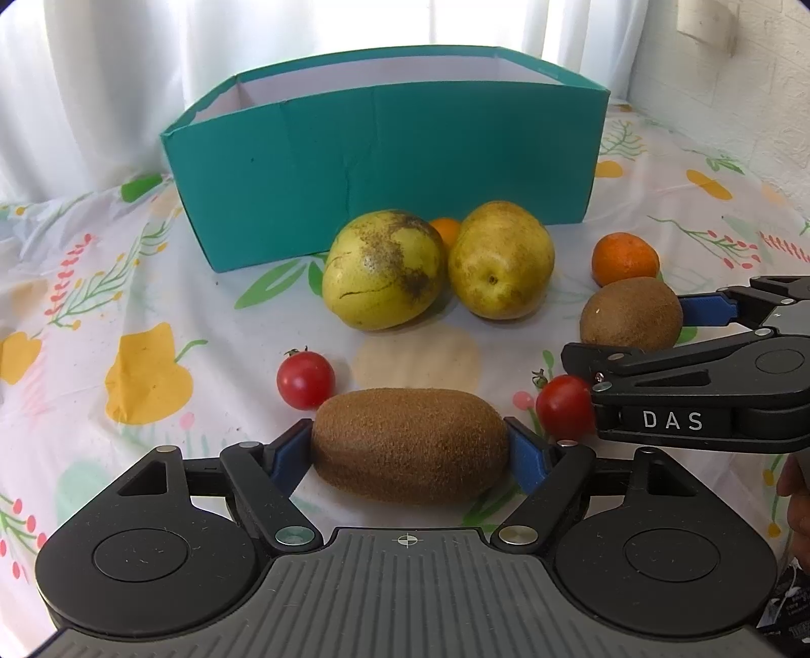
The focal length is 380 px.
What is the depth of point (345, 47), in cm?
35.6
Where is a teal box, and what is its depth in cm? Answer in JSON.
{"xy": [385, 167], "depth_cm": 20.6}
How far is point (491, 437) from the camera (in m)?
0.120
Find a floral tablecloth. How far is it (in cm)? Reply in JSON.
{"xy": [152, 284], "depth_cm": 23.5}
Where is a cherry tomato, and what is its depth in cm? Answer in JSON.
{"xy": [305, 380], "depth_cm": 16.0}
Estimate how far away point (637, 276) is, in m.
0.191
